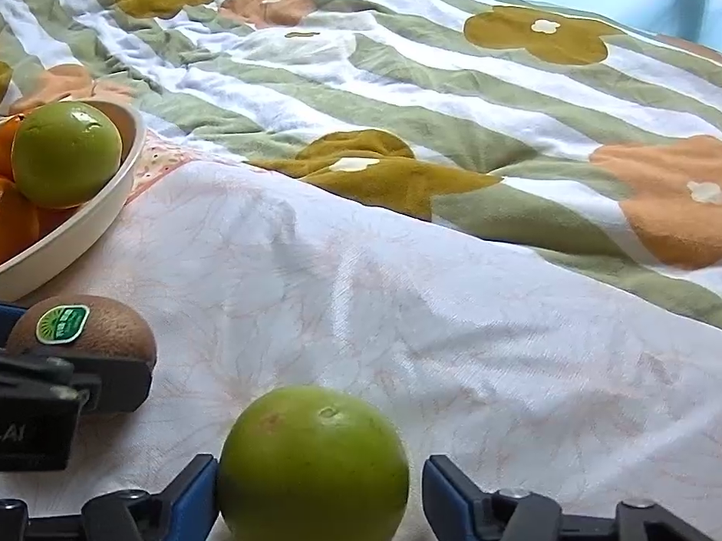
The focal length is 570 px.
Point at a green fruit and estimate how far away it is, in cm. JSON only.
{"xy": [311, 484], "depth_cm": 11.9}
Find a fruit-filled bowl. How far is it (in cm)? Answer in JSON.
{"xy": [43, 259], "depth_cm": 23.6}
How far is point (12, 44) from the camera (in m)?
0.930
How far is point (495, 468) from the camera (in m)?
0.173
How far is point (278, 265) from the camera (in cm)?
24.8
